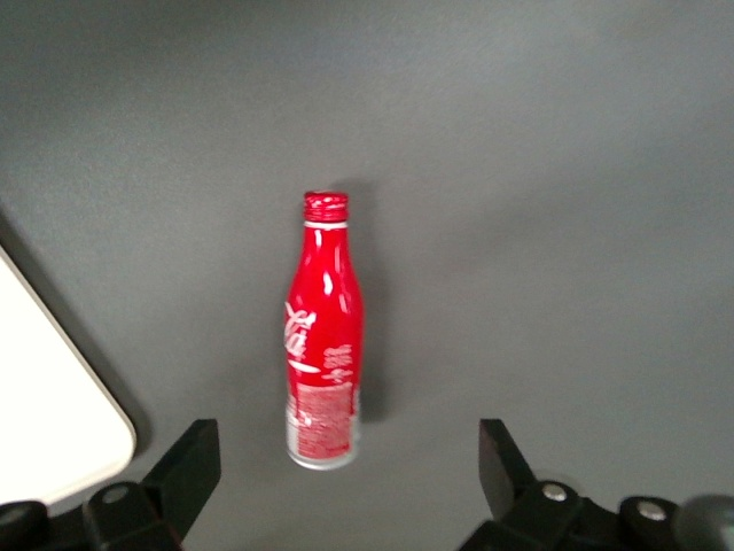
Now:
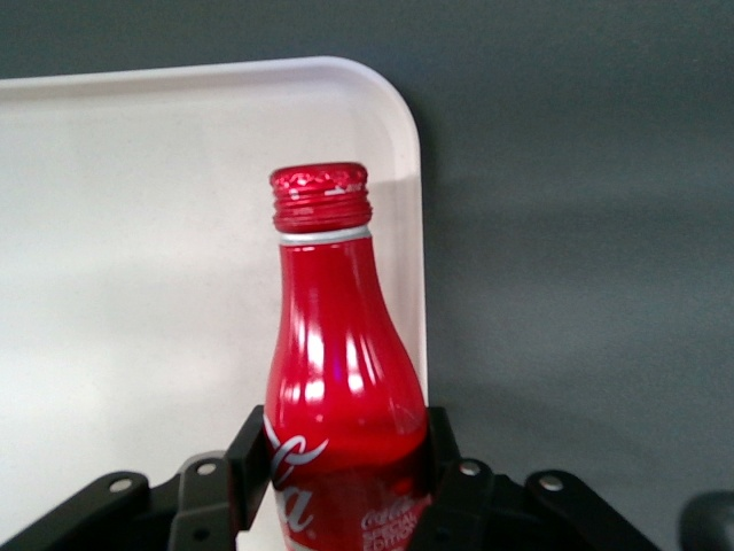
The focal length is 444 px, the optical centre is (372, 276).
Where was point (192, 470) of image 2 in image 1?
on the gripper
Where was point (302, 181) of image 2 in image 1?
moved
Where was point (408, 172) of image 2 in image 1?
out of view
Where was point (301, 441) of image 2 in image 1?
moved
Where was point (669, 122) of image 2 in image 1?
[78, 94]
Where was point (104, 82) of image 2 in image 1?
out of view
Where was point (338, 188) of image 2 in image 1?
moved
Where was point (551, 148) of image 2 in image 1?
[24, 137]
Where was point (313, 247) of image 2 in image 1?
moved
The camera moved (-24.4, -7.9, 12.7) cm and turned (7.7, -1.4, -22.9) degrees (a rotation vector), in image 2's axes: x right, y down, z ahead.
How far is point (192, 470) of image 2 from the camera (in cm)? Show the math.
In image 1: it moves with the camera, so can't triangulate
Depth ≈ 10.7 cm
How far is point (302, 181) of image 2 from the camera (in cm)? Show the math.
In image 1: it moved, so can't triangulate
Depth ≈ 11.3 cm
